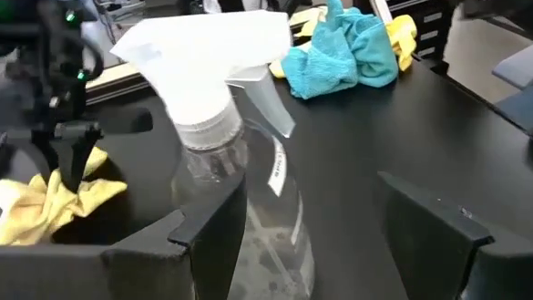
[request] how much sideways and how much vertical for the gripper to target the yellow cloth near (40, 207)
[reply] 0.288 m left and 0.131 m down
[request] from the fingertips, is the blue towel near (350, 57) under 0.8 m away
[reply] yes
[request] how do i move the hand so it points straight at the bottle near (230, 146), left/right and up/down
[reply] 0.038 m left and 0.000 m up
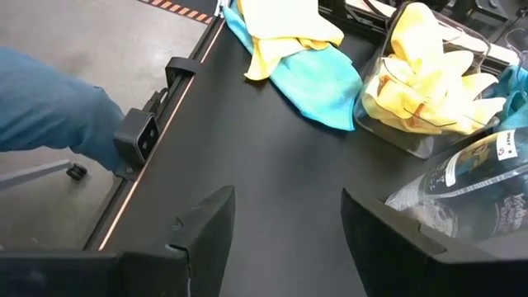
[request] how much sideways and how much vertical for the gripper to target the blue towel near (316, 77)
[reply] 0.074 m right and 0.011 m up
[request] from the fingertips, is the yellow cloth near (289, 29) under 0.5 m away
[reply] yes
